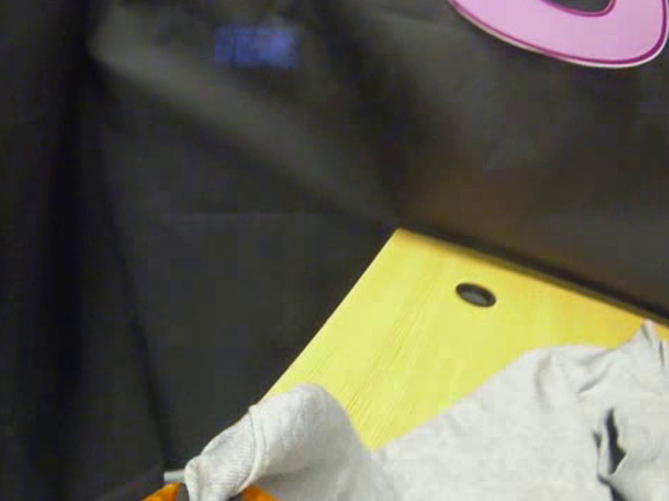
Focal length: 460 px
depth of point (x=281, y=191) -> Maybe 0.591 m.
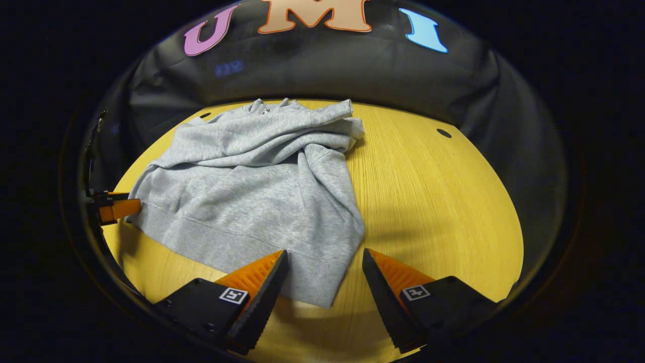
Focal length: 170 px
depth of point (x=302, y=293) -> Maybe 0.111 m.
